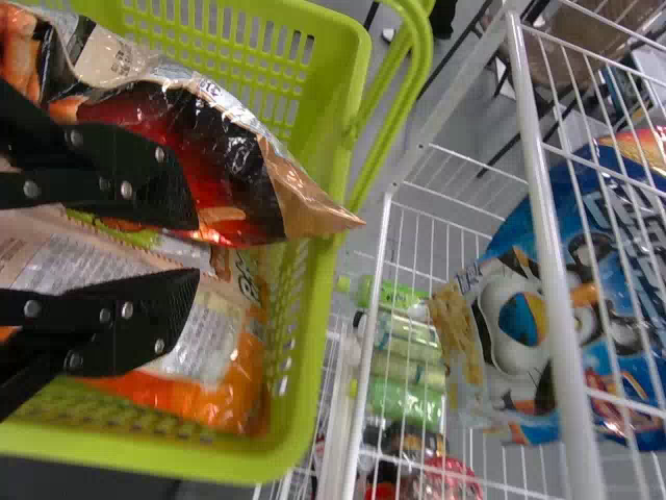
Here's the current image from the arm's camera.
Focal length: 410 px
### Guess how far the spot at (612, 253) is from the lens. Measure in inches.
Approximately 13.9 inches.

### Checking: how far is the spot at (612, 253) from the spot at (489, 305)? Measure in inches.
Approximately 4.7 inches.

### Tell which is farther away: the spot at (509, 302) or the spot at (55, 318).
The spot at (509, 302).

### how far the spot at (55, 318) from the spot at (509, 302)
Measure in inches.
Approximately 15.3 inches.

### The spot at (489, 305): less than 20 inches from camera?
Yes.

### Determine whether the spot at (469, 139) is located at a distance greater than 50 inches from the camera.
Yes.

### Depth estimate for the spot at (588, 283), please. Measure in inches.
Approximately 14.1 inches.

